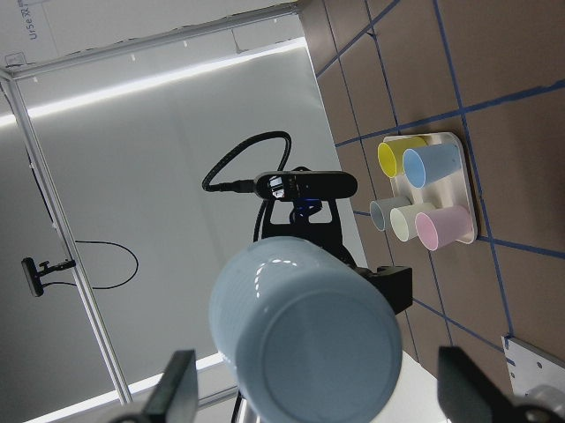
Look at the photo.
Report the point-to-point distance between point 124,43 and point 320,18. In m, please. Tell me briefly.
approx 0.611 metres
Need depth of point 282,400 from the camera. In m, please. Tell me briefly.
It's 0.172 metres away.
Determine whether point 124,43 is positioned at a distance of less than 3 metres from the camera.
Yep.
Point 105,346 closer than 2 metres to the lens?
Yep.
